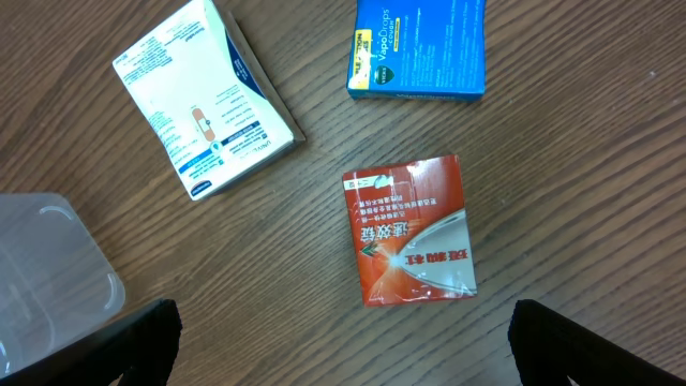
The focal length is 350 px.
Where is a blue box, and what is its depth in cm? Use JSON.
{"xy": [418, 57], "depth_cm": 20.4}
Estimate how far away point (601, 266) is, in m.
0.224
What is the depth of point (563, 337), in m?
0.071
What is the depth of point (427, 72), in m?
0.205
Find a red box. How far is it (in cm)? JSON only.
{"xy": [403, 197], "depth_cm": 21.3}
